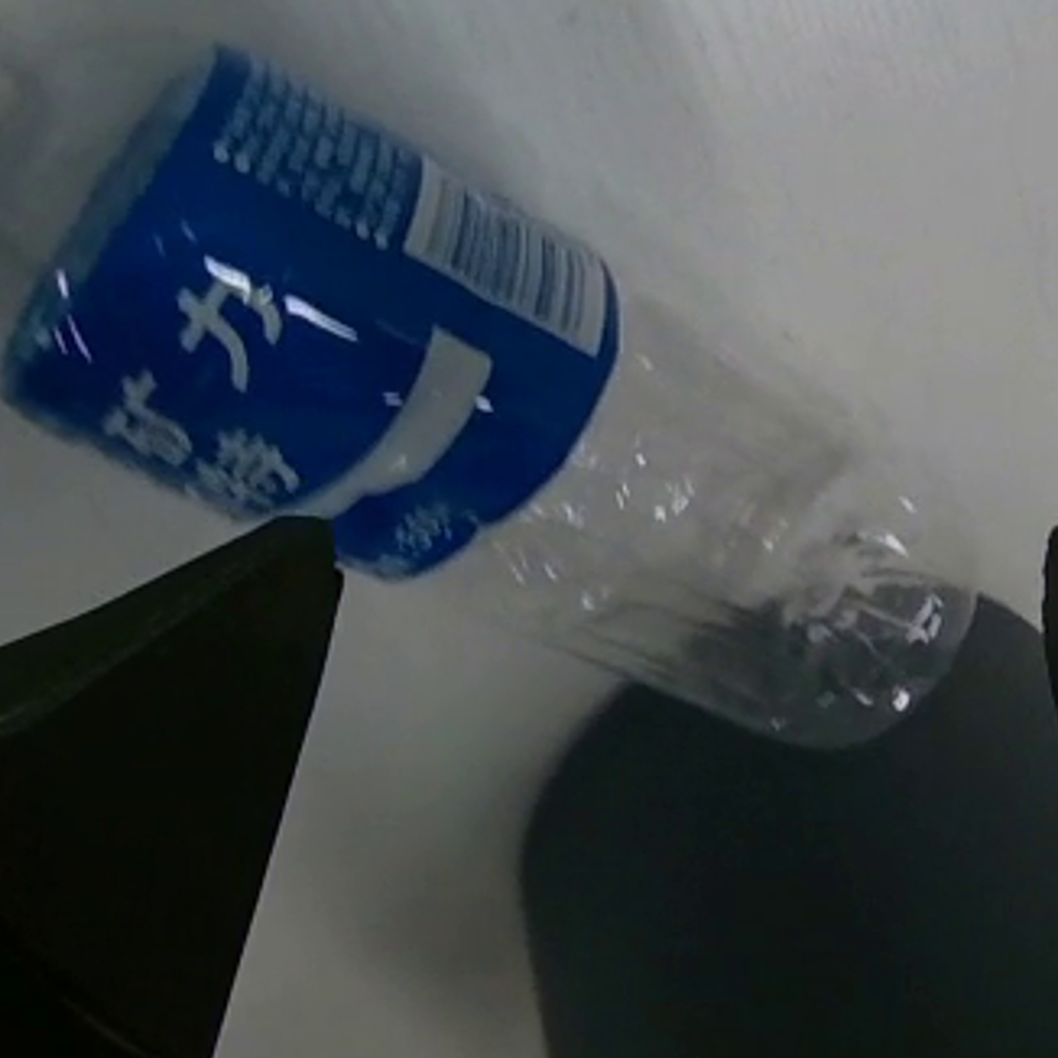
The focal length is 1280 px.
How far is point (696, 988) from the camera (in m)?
0.250
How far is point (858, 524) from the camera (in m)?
0.299
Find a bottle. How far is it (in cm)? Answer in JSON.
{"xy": [219, 280], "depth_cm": 15.9}
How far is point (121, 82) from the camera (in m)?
0.199
